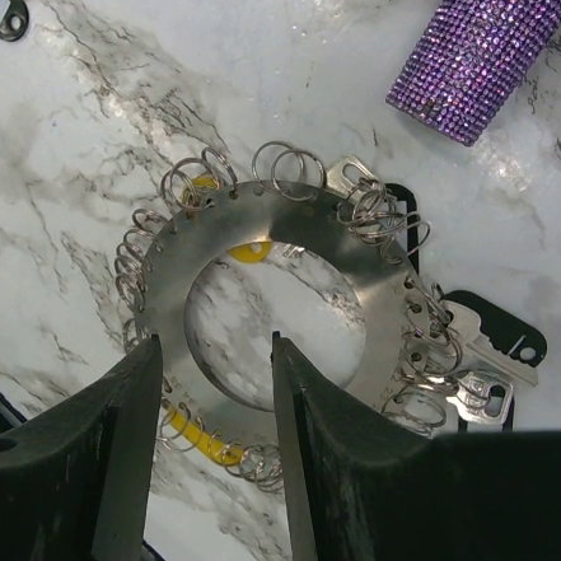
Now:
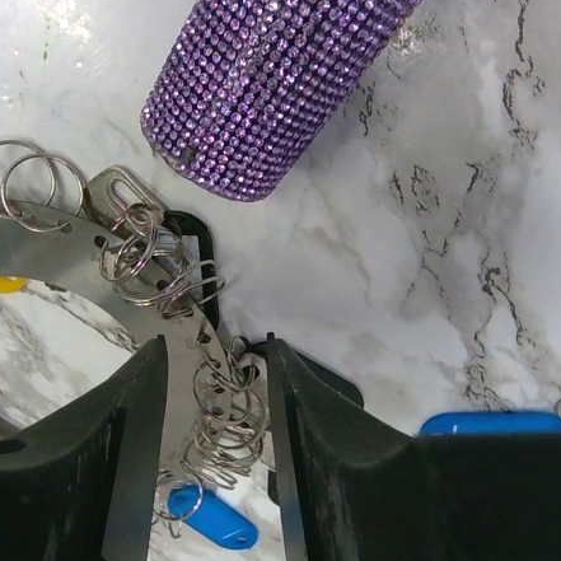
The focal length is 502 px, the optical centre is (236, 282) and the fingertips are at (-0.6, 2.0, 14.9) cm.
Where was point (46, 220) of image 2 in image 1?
[299, 192]
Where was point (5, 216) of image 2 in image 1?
[270, 192]
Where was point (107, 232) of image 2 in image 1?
[341, 199]
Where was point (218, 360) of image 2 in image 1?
[420, 305]
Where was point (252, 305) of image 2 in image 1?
[446, 259]
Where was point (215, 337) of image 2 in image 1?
[418, 284]
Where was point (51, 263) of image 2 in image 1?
[297, 227]
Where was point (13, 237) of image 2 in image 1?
[271, 208]
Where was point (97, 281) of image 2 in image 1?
[328, 240]
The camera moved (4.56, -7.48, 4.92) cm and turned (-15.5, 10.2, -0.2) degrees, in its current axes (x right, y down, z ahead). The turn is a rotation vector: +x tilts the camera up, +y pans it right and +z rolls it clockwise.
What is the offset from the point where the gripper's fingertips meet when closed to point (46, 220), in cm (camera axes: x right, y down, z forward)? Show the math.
Same point in image 1: (299, 192)
Lens distortion: small
With the camera's turn undone = (299, 192) rotated by (15.5, -10.2, 0.2) degrees = (211, 42)
Parallax in y = 42 - 220 = -178 px
Pixels from centre = 42 - 282 = -240 px
Depth = (focal length * move down - pixels from centre * move ahead) / parallax = (502 * (-7.48) - (-240) * 4.92) / (-178) = (-3754.96 - (-1180.8)) / (-178) = -2574.16 / (-178) = 14.5 cm
Right of the camera = (x - centre x) * depth / focal length = (46 - 236) * 14.5 / 502 = -5.5 cm
Down from the camera = (y - centre y) * depth / focal length = (220 - 282) * 14.5 / 502 = -1.8 cm
Offset = (right, down, depth) - fingertips = (-5.5, -1.8, 14.5) - (-0.6, 2.0, 14.9) = (-4.9, -3.8, -0.4) cm
If I closed now, would that point be between the fingertips? no
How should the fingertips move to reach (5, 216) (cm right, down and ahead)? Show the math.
Same point in image 1: (270, 192)
Lens distortion: small
With the camera's turn undone = (270, 192) rotated by (15.5, -10.2, 0.2) degrees = (179, 40)
Parallax in y = 40 - 216 = -176 px
Pixels from centre = 40 - 282 = -242 px
Depth = (focal length * move down - pixels from centre * move ahead) / parallax = (502 * (-7.48) - (-242) * 4.92) / (-176) = (-3754.96 - (-1190.64)) / (-176) = -2564.32 / (-176) = 14.6 cm
Right of the camera = (x - centre x) * depth / focal length = (5 - 236) * 14.6 / 502 = -6.7 cm
Down from the camera = (y - centre y) * depth / focal length = (216 - 282) * 14.6 / 502 = -1.9 cm
Offset = (right, down, depth) - fingertips = (-6.7, -1.9, 14.6) - (-0.6, 2.0, 14.9) = (-6.1, -3.9, -0.3) cm
If I closed now, would that point be between the fingertips? no
